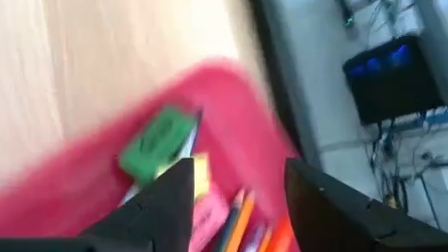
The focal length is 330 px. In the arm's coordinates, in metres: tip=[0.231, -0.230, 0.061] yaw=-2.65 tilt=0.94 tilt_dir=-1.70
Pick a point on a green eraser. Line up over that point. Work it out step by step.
Green eraser: at (156, 142)
Spot straight below the gripper: (132, 190)
Offset right in the image ≈ 0.005 m
Offset up in the image ≈ 0.024 m
Image right, in the arm's axes = (cos(yaw), sin(yaw)) = (cos(-2.65), sin(-2.65)) = (-0.882, -0.472)
Image up, in the arm's axes = (-sin(yaw), cos(yaw)) = (0.472, -0.882)
Move = offset right × image right + offset up × image up = 0.005 × (-0.882, -0.472) + 0.024 × (0.472, -0.882) = (0.007, -0.024) m
New position = tip + move = (0.231, -0.230) + (0.007, -0.024) = (0.238, -0.254) m
Length of the move = √(0.007² + (-0.024)²) = 0.025 m
Lined up before the move (within 0.02 m)? 0.025 ≥ 0.02, so no
